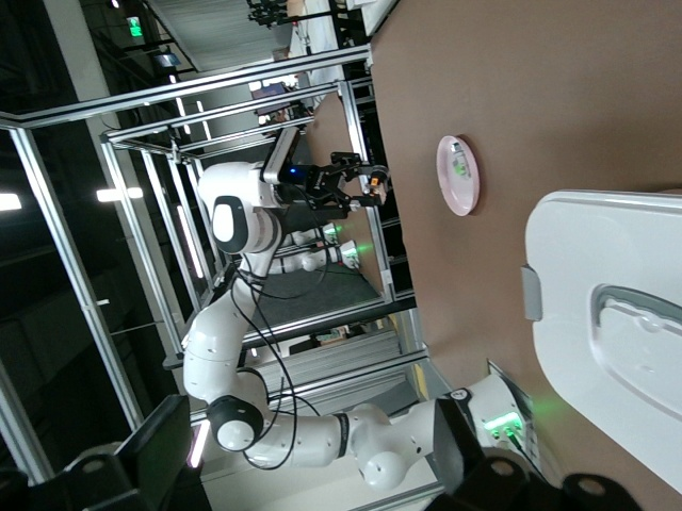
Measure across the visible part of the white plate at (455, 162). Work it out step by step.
Physical span ≈ 18.0 cm
Edges: (452, 136), (464, 215)
Apparent span = √((464 - 452)² + (215 - 136)²) = 80 px
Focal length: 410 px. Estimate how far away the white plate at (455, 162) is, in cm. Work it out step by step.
Depth = focal length × physical span / apparent span = 410 × 18.0 / 80 = 92.2 cm
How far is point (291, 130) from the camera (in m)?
0.699
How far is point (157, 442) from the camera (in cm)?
12.1
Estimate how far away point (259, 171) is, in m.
0.661
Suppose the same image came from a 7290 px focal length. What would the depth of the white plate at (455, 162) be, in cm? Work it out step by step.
Depth = focal length × physical span / apparent span = 7290 × 18.0 / 80 = 1640.2 cm
